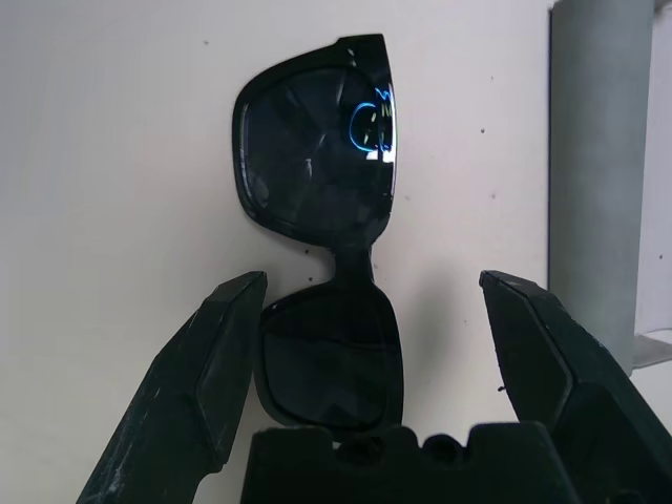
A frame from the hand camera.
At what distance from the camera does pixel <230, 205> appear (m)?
0.150 m from the camera.

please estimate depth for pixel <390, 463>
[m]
Around 0.060 m.

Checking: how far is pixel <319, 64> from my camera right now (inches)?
5.3 in from the camera.

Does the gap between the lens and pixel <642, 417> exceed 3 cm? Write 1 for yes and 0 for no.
1

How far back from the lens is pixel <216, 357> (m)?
About 0.086 m.

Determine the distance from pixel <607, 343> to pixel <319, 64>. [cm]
About 16.5 cm, straight-line.

